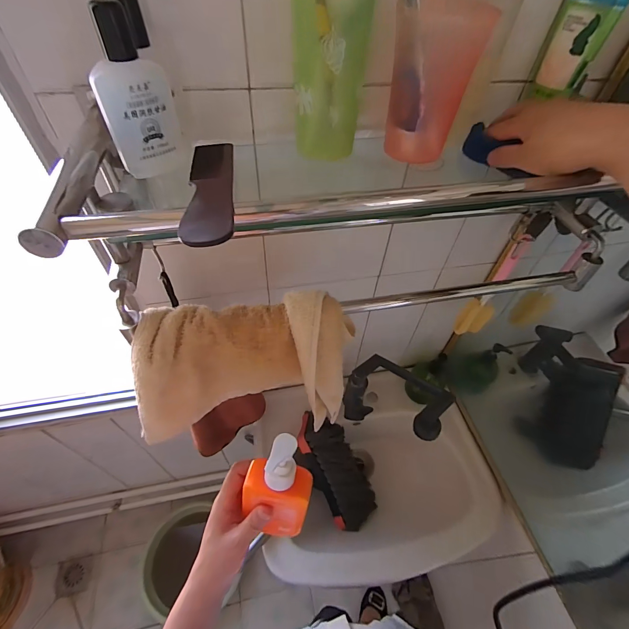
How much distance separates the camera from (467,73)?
0.30m

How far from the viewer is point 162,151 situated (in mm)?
312

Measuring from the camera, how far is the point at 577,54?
13.76 inches

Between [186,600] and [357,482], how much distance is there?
47.6cm

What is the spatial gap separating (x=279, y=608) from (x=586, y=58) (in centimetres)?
158.9

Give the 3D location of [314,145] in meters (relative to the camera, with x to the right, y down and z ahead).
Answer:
(0.000, -0.170, 0.338)

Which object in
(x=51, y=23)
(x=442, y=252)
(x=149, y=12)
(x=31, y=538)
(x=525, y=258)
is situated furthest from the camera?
(x=31, y=538)

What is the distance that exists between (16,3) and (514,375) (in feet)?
3.71

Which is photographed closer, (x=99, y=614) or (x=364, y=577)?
(x=364, y=577)

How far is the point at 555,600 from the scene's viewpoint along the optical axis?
0.62 m

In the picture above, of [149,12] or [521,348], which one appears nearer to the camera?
[149,12]

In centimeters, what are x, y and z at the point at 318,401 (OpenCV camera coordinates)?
(0.5, 11.0, 42.6)

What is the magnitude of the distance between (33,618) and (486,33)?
1.80 metres

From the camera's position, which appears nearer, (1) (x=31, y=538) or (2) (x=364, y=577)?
(2) (x=364, y=577)

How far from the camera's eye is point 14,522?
3.487ft

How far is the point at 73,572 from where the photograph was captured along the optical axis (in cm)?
117.7

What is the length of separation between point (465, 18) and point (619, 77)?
269mm

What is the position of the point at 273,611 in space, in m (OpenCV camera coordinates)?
(-0.141, 1.034, 1.173)

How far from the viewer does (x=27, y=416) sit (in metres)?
0.81

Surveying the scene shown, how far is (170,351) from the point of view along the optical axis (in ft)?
1.12

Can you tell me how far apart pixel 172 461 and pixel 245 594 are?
0.54 metres

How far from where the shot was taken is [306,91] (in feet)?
1.00

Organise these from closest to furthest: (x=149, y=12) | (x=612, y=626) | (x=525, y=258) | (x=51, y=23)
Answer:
(x=51, y=23) → (x=149, y=12) → (x=525, y=258) → (x=612, y=626)
